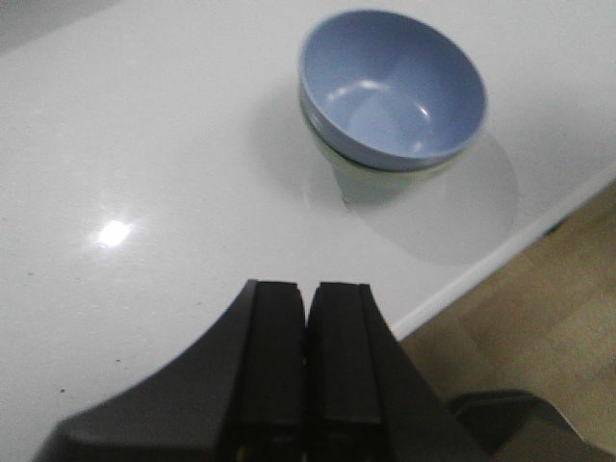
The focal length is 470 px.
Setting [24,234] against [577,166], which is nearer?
[24,234]

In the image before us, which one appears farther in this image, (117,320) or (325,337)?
(117,320)

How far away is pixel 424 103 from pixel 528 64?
0.121m

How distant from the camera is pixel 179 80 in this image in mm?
410

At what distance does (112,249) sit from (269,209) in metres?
0.117

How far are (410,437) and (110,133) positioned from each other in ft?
1.235

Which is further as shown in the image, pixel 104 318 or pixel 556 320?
pixel 556 320

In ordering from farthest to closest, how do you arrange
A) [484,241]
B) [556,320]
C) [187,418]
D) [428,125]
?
[556,320] → [428,125] → [484,241] → [187,418]

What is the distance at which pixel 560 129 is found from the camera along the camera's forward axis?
1.275ft

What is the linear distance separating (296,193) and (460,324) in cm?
84.0

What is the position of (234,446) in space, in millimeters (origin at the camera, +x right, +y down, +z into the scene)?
(-11, 34, 68)

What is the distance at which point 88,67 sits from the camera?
417 mm

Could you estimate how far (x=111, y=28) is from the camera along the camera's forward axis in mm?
438

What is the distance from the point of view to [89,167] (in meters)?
0.371

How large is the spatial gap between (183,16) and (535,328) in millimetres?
991

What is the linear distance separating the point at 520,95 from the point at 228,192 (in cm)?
25.9

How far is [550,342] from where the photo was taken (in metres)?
1.056

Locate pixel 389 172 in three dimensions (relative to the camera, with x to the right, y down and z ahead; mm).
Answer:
(54, -25, 317)

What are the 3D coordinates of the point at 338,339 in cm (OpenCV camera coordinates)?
(0.6, 2.4, 8.9)

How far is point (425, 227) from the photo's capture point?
0.349 meters

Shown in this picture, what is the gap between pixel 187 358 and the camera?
7.9cm

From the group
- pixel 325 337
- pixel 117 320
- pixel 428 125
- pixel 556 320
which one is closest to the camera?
pixel 325 337

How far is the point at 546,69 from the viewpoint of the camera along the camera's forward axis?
41.6cm
